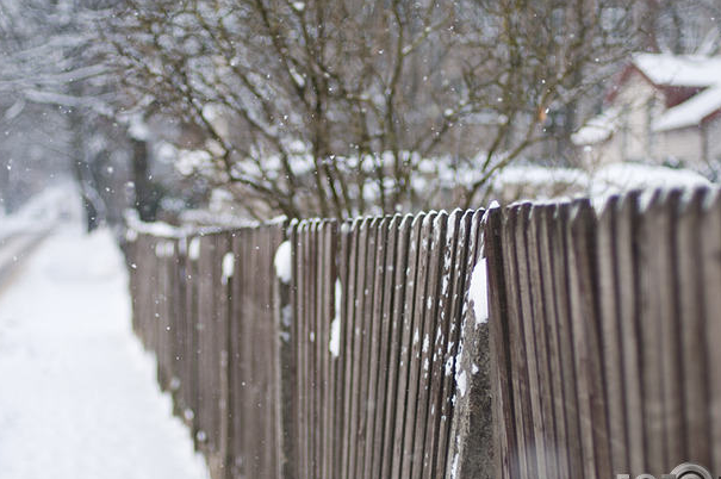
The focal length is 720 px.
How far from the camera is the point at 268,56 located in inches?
262

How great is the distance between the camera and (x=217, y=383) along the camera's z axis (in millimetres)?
5848

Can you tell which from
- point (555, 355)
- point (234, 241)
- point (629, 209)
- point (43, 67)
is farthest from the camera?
point (43, 67)

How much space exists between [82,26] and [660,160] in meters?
23.6

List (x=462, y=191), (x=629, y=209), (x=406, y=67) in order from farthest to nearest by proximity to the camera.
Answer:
(x=406, y=67) > (x=462, y=191) > (x=629, y=209)

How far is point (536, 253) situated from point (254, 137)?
4.89 m

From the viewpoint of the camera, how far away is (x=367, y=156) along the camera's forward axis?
708 cm

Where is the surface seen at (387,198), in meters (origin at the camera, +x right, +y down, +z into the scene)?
(0.26, -0.39, 6.76)

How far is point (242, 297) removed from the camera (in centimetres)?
498

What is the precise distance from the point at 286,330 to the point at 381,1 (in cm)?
329

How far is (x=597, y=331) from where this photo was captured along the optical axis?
1.47 m

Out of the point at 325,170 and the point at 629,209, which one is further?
the point at 325,170

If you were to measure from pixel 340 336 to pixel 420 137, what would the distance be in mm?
3313

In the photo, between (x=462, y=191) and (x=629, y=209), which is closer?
(x=629, y=209)

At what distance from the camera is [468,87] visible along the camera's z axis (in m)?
6.09

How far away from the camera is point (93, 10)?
1199 centimetres

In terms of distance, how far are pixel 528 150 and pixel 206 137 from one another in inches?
737

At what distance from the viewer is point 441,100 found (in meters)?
7.85

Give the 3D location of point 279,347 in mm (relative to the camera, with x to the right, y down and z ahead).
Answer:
(-452, 601, 3976)

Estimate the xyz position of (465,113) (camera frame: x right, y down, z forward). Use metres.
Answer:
(0.88, -1.06, 6.05)

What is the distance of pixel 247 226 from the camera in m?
4.86

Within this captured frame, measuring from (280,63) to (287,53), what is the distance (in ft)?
1.93

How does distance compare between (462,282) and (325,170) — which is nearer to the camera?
(462,282)
